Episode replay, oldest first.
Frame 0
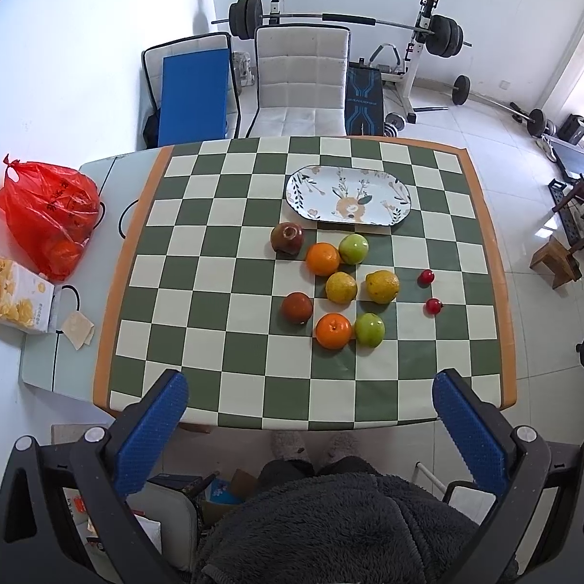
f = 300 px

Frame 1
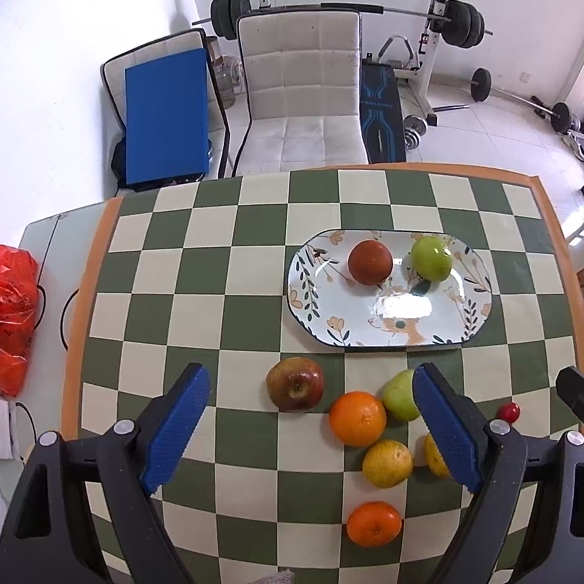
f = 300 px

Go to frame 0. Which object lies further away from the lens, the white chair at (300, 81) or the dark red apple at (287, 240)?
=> the white chair
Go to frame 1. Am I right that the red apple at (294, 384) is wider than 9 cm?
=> no
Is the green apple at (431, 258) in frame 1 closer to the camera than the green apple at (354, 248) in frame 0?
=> yes
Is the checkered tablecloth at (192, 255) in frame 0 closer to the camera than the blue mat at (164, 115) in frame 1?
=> yes
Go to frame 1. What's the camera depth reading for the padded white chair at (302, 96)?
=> 90.5 cm
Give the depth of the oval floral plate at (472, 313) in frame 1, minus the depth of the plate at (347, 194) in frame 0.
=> -29.0 cm
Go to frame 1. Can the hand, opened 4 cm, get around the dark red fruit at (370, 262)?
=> no
